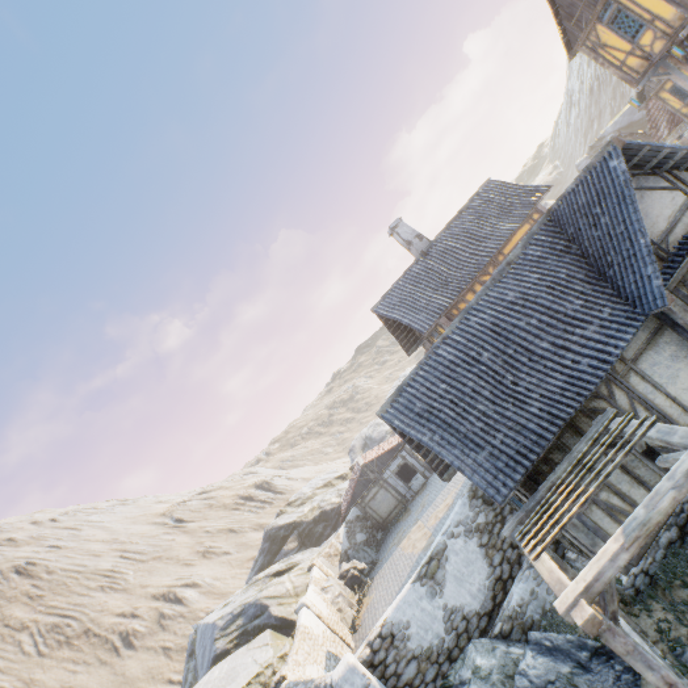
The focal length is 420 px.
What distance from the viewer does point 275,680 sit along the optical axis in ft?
44.7

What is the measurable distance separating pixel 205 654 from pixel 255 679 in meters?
9.99

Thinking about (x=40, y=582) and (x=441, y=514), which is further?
(x=40, y=582)

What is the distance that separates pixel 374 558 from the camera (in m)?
27.7

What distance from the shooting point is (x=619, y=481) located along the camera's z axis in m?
8.72

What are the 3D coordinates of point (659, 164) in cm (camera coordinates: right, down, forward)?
(751, -423, 992)

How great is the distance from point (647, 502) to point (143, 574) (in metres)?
69.3

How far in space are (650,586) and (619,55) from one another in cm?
1970

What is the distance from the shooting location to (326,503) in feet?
139

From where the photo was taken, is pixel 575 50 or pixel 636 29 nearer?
pixel 636 29

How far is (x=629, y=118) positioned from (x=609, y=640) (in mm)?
65708

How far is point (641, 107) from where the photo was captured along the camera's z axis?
28.8m

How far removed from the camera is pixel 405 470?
120 feet

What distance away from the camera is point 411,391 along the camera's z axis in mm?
10979

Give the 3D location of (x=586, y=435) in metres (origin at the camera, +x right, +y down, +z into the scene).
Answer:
(4.78, 1.81, 8.06)

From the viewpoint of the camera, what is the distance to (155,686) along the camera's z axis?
134ft

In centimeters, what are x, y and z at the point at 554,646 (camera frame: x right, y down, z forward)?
(410, 589, 781)

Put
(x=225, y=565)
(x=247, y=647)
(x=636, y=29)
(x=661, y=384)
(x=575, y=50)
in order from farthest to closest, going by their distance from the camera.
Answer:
1. (x=225, y=565)
2. (x=247, y=647)
3. (x=575, y=50)
4. (x=636, y=29)
5. (x=661, y=384)

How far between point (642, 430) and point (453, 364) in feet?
15.8

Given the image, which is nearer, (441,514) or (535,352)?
(535,352)

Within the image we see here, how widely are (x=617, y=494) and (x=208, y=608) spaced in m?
52.9

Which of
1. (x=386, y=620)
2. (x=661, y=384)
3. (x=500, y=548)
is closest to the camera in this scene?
(x=661, y=384)

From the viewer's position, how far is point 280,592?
24.8m
